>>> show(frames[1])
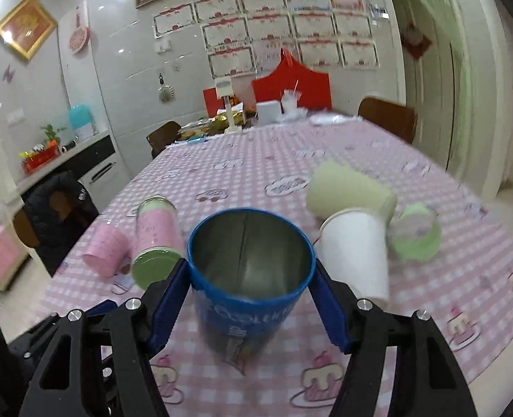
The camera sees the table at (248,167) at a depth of 49.7 centimetres.
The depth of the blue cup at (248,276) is 15.0 centimetres.
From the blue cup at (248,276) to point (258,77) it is 128.0 centimetres.
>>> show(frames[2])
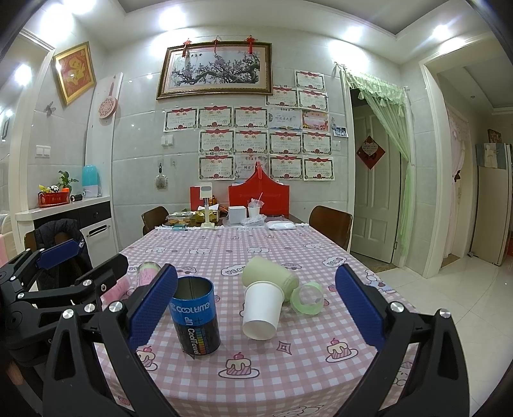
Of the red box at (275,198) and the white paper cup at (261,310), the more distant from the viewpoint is the red box.
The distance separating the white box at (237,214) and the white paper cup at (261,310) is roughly 86.1 centimetres.
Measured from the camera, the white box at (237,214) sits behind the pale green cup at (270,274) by 74.4 centimetres.
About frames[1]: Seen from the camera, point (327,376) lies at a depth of 13.0 centimetres.
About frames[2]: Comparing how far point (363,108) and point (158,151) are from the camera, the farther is point (363,108).
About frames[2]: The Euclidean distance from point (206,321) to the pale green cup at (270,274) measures 18.0 centimetres.
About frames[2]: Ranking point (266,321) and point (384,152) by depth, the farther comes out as point (384,152).
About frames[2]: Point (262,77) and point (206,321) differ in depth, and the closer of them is point (206,321).
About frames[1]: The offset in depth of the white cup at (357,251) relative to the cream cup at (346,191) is -6.8 centimetres.
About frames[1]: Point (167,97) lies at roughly 117.4 centimetres from the camera.
